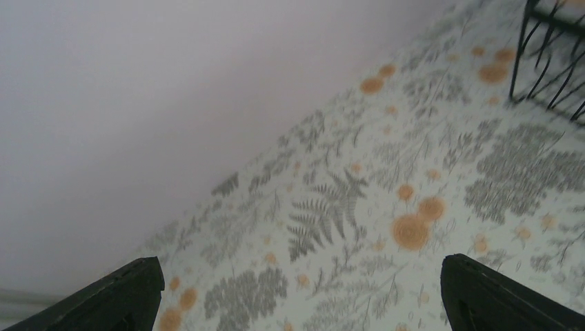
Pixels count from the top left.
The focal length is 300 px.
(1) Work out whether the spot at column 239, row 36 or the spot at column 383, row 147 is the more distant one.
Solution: The spot at column 383, row 147
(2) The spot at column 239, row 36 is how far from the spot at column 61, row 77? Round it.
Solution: Roughly 20 cm
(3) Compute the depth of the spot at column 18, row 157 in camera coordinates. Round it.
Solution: Roughly 34 cm
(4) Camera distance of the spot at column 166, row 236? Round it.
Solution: Roughly 51 cm
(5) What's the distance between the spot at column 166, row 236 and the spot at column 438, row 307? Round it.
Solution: Roughly 43 cm
